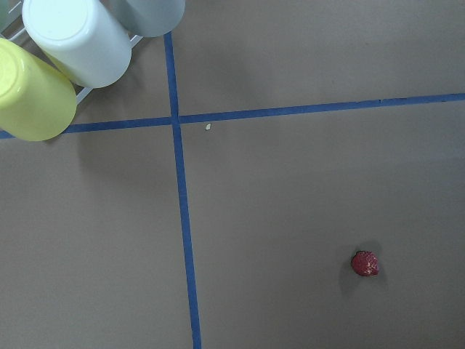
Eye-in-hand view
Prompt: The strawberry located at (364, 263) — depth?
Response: 39.5 centimeters

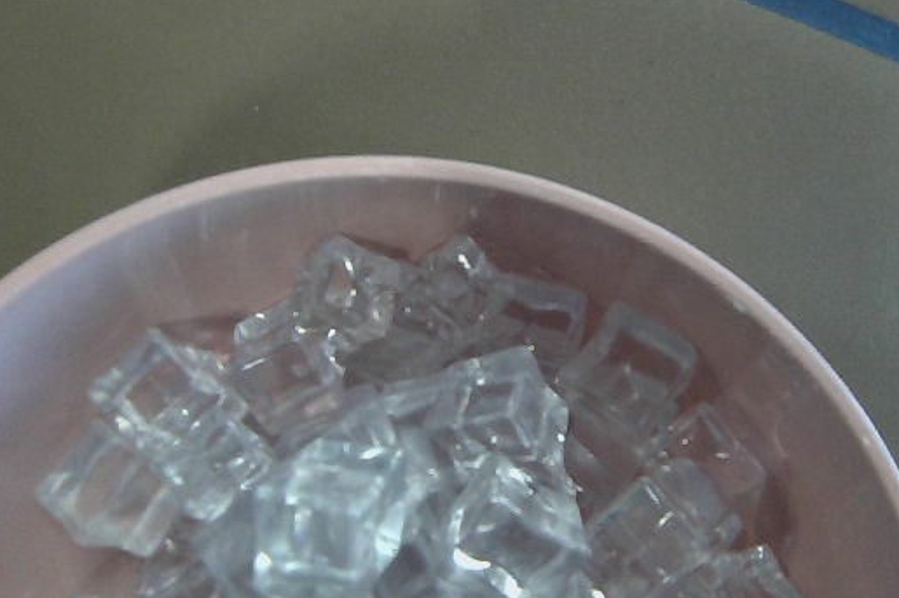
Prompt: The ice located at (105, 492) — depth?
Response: 18.3 centimeters

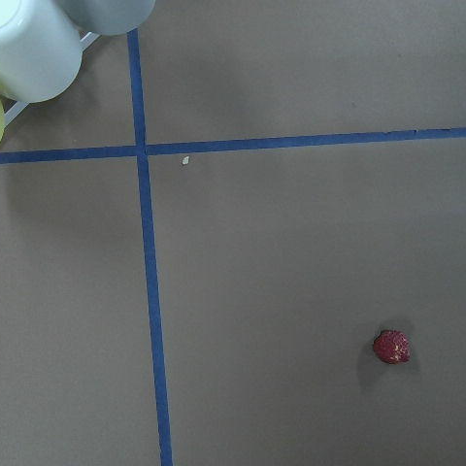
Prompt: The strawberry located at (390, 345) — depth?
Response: 39.7 centimeters

